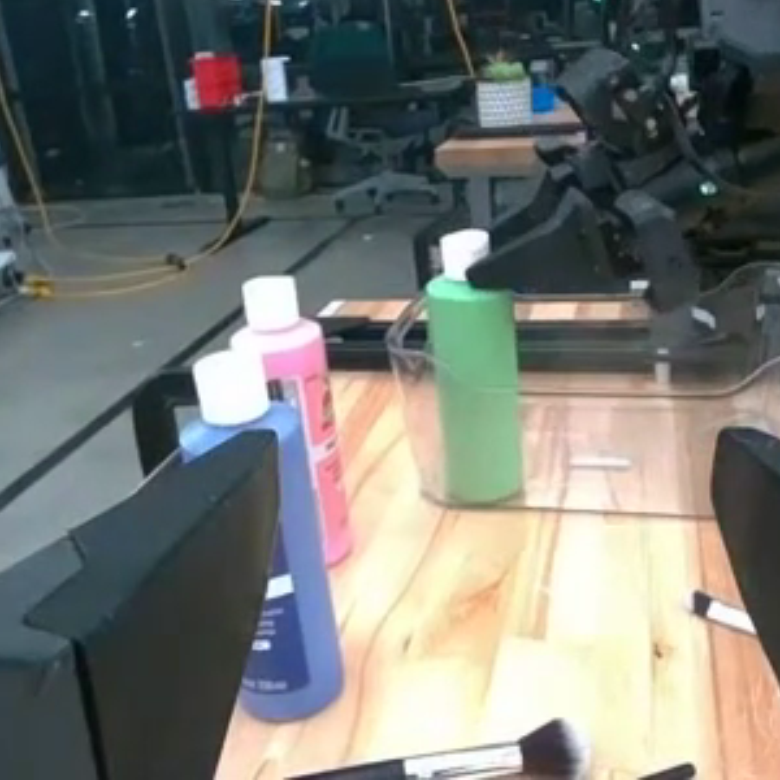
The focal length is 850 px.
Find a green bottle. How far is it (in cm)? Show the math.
Position in the image: (471, 313)
Opposite edges: (464, 232), (485, 502)
Apparent span = √((485 − 464)² + (502 − 232)²) = 271 px
True span ≈ 16.3 cm
Depth = focal length × true span ÷ apparent span = 850 × 16.3 ÷ 271 = 51.1 cm
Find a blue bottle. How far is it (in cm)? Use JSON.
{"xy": [292, 672], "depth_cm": 35.8}
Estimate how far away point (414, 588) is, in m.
0.447
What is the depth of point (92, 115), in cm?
511.4
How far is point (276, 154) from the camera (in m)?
4.992
